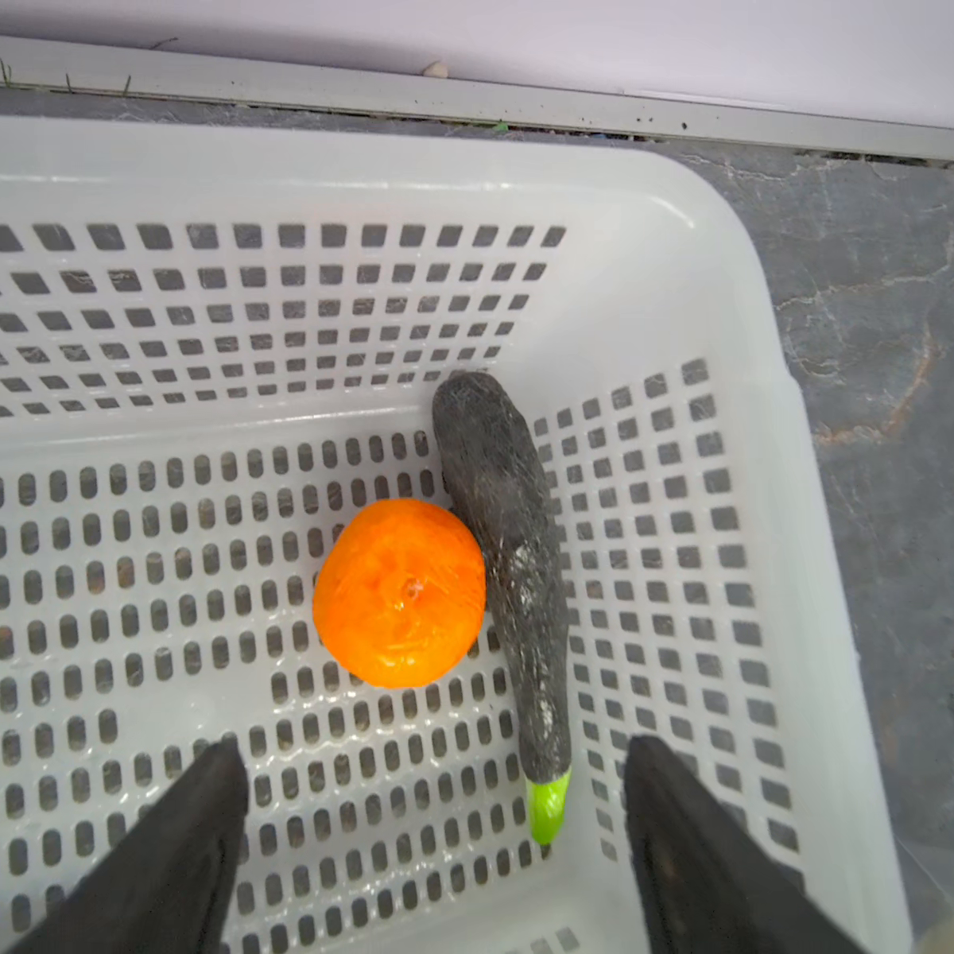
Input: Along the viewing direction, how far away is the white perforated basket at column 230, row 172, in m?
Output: 0.117 meters
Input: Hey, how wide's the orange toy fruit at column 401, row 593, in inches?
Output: 2.2 inches
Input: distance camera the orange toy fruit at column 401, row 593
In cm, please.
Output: 16.9 centimeters
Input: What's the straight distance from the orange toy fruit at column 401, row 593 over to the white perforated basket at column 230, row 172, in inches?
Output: 4.5 inches
